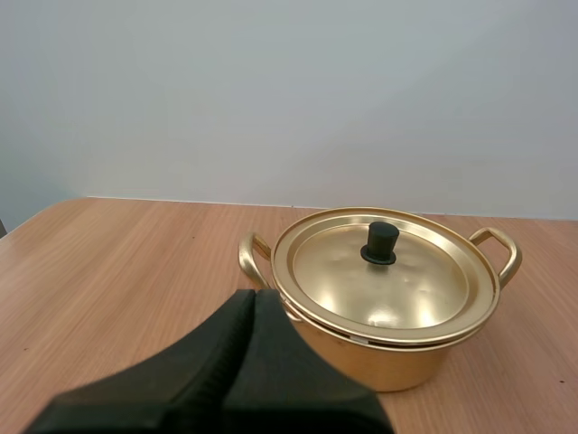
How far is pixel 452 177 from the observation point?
0.476 m

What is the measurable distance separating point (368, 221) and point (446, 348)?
143mm

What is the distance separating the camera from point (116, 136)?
0.464 m

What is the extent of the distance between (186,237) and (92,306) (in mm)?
134

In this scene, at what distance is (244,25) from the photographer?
393 mm

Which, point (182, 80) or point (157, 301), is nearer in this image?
point (157, 301)

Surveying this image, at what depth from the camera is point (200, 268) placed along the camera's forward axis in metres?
0.379

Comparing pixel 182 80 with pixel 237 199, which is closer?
pixel 182 80

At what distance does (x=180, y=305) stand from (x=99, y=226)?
0.200 metres

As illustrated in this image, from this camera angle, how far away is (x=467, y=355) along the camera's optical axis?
0.283 m

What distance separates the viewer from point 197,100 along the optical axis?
43.7 centimetres

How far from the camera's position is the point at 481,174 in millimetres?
472

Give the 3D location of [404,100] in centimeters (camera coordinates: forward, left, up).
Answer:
(43.0, -13.3, 14.2)

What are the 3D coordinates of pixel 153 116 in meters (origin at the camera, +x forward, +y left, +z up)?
(0.448, 0.181, 0.128)

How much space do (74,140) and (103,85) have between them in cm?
9.3

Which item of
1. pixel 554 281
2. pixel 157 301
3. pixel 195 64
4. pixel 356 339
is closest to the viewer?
pixel 356 339

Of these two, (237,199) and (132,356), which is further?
(237,199)

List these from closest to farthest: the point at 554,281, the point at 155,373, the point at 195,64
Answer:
1. the point at 155,373
2. the point at 554,281
3. the point at 195,64

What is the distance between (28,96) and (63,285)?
0.855ft

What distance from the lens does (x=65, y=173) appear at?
49.4cm

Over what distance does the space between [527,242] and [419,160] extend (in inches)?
6.57

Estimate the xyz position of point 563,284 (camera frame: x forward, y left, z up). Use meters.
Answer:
(0.364, -0.280, -0.071)

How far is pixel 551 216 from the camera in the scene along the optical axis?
49.7 centimetres
